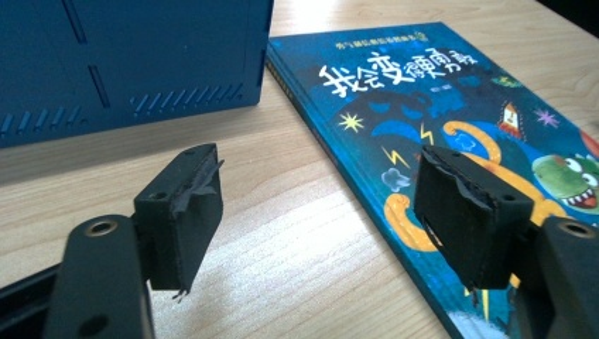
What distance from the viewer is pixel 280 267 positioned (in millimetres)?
141

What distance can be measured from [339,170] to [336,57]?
10.8 cm

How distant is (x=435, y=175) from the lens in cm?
9.5

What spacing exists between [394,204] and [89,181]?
0.508 ft

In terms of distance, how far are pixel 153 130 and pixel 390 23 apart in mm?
263

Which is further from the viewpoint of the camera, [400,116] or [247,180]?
[400,116]

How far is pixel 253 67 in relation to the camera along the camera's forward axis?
17.8 cm

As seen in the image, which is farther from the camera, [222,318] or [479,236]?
[222,318]

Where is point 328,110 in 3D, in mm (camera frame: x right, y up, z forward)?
(19, 38, 201)

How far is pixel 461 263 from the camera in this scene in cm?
8.6

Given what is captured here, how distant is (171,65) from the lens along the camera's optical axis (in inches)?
6.11

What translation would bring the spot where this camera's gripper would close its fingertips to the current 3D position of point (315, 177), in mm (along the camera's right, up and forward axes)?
(-1, -2, 65)

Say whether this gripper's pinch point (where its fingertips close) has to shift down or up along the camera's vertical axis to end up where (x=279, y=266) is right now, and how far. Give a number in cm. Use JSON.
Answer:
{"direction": "down", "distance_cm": 4.3}

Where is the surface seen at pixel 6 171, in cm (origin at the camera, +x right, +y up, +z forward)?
(-13.7, -0.1, 14.2)

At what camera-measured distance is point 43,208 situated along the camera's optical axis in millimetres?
136

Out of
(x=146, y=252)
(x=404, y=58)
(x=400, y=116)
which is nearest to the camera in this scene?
(x=146, y=252)

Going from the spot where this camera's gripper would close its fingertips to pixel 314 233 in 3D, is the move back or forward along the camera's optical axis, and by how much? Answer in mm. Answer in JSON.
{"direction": "forward", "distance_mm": 44}

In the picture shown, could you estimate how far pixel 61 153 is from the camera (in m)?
0.153

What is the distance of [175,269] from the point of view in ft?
0.245

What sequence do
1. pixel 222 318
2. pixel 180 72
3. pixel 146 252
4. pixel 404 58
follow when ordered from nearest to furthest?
pixel 146 252 < pixel 222 318 < pixel 180 72 < pixel 404 58

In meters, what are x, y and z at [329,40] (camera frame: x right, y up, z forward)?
(0.025, 0.108, 0.255)

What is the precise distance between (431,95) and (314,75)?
0.305 feet

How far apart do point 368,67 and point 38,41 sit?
0.201 meters

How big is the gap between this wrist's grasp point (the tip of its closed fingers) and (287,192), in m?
0.058

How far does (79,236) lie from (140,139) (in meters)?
0.115

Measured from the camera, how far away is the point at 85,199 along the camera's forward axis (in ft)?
0.465

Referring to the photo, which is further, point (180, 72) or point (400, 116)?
point (400, 116)
